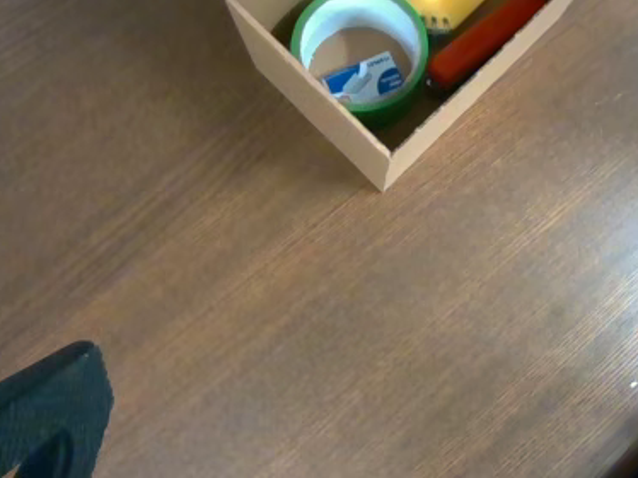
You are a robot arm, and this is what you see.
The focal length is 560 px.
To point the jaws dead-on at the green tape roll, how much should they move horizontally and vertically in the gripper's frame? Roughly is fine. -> Left: 0.02 m and up: 0.01 m
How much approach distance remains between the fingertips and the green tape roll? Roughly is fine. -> 0.33 m
